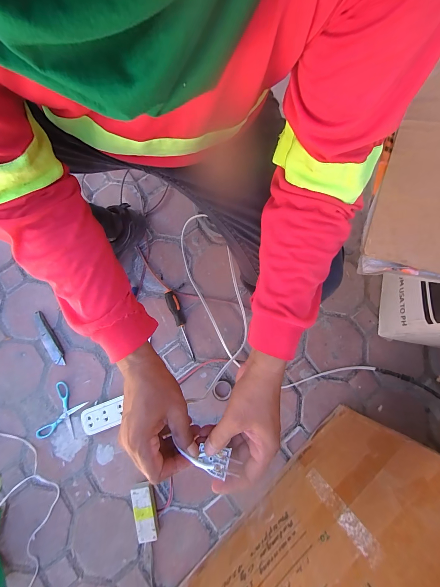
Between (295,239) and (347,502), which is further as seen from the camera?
(347,502)

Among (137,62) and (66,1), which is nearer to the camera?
(66,1)

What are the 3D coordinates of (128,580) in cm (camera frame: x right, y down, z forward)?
(-20.0, 62.9, 55.8)

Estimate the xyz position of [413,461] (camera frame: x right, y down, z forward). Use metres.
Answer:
(0.278, 0.241, 0.366)

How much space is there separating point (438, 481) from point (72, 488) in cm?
71.7

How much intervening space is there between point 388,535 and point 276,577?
182 millimetres

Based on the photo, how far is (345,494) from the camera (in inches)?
15.74

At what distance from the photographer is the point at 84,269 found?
0.286m

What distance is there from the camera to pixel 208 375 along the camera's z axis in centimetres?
64.5

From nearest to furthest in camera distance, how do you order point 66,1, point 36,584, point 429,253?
point 66,1 < point 429,253 < point 36,584

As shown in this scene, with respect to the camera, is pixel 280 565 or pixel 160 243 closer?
pixel 280 565

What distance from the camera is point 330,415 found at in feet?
2.021

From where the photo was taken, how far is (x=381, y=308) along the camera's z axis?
0.682 metres

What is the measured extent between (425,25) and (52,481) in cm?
89.7

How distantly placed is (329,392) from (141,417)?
1.762 ft

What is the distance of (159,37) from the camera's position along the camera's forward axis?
0.415 feet

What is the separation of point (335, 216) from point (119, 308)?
0.862ft

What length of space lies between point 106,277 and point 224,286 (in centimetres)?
42.5

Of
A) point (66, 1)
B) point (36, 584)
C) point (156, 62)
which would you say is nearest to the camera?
point (66, 1)

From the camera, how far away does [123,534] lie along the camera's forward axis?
22.63 inches

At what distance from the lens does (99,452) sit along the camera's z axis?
61.2 centimetres

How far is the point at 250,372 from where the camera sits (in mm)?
288

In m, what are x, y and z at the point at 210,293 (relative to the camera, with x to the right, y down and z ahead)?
(-0.026, -0.001, 0.688)
